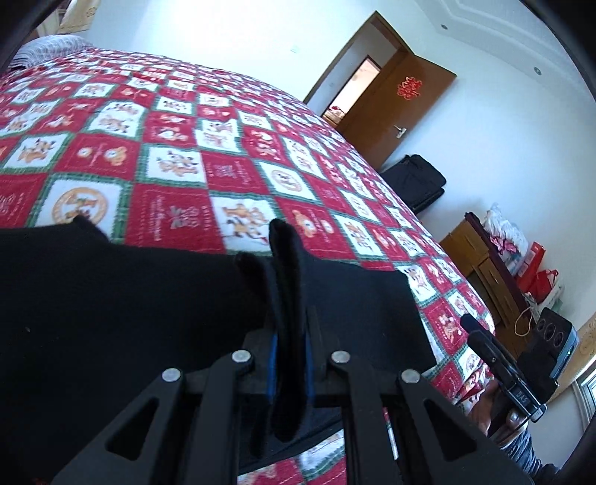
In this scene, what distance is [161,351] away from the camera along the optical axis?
10.4 centimetres

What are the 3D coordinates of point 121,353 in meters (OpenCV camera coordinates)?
(-0.091, 0.053, 0.089)

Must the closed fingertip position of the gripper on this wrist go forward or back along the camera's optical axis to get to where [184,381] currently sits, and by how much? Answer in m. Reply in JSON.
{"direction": "back", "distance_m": 0.065}

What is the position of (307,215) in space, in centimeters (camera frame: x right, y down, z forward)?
(2.2, -5.1, 29.5)

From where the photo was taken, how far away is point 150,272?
0.12 metres

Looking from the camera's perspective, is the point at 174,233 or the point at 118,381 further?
the point at 174,233

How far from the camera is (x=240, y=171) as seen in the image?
0.950ft

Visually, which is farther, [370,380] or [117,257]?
[117,257]

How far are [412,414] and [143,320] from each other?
0.438 ft

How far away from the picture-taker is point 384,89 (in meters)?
2.12

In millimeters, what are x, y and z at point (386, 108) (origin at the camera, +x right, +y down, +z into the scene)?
(1140, -1747, 2154)

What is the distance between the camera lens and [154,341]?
4.12 inches

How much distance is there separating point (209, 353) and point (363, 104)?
3.20 metres

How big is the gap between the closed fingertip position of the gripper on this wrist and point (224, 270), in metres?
0.06

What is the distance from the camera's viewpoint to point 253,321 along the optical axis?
142mm

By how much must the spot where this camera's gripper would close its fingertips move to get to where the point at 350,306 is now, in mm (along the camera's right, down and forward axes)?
(57, 15, 81)

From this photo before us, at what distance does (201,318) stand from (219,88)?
730mm

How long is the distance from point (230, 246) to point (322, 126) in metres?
0.92

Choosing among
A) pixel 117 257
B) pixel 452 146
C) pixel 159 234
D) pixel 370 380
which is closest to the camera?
pixel 370 380

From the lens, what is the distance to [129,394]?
0.256 ft

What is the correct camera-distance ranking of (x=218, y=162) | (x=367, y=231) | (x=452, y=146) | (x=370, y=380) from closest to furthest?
(x=370, y=380) < (x=218, y=162) < (x=367, y=231) < (x=452, y=146)

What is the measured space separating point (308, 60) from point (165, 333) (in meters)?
2.62

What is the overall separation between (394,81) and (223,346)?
124.43 inches

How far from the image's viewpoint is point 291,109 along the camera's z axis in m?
0.84

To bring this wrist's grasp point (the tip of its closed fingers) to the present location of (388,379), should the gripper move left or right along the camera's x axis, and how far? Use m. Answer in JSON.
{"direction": "right", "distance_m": 0.036}

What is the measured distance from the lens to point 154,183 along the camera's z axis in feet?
0.62

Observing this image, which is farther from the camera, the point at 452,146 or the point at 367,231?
the point at 452,146
